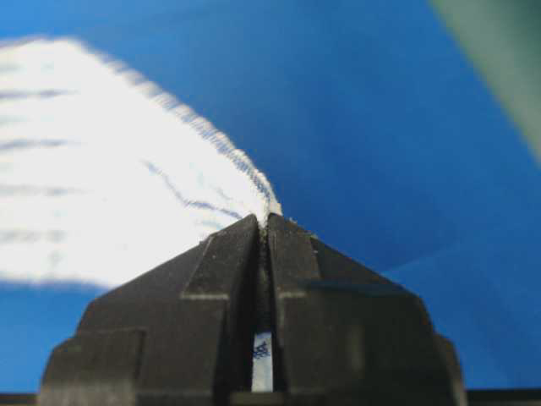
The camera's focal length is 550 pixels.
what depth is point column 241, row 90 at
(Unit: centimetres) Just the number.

42.3

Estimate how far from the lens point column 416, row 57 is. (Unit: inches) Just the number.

16.7

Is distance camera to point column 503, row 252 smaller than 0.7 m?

Yep

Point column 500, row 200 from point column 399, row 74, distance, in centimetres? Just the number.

12.5

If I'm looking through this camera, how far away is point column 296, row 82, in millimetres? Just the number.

421

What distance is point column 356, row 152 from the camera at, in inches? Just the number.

15.1

